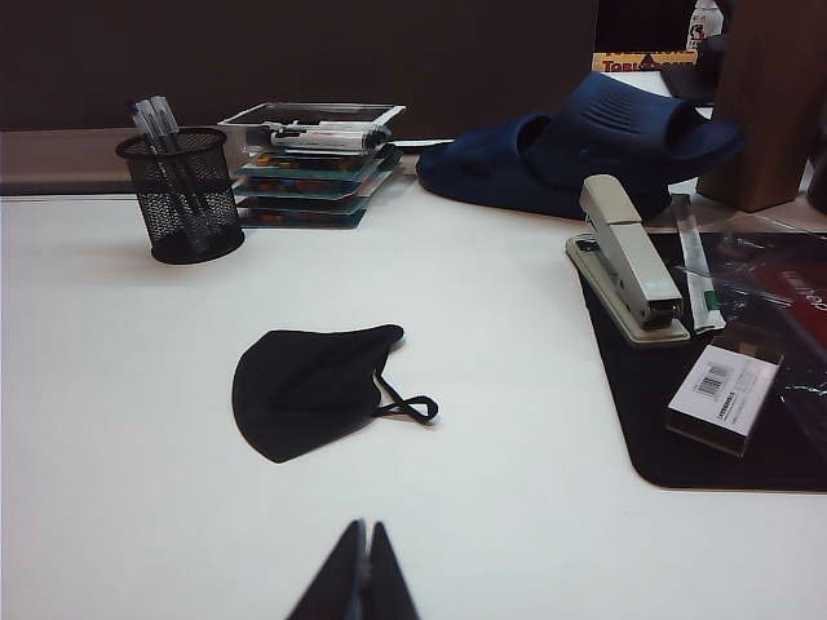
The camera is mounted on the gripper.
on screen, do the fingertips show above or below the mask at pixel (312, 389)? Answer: below
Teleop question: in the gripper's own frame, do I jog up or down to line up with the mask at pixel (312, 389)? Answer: down
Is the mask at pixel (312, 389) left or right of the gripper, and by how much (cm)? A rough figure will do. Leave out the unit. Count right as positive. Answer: -6
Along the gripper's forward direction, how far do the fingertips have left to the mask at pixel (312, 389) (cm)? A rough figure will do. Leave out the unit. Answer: 22
